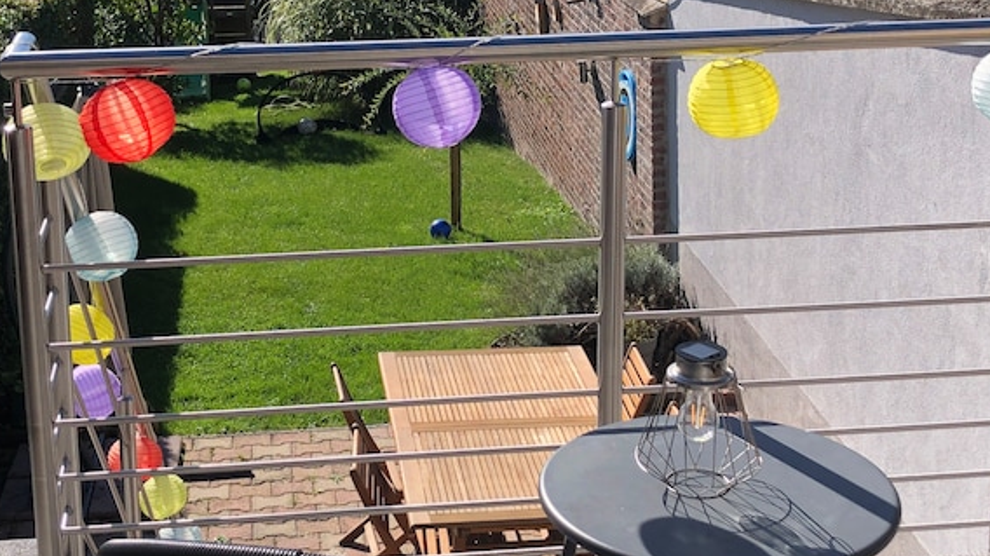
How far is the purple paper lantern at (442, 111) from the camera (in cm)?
262.9
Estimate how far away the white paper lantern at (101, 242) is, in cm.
263.7
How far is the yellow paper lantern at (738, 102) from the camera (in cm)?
259.4
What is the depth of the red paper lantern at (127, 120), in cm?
265.4
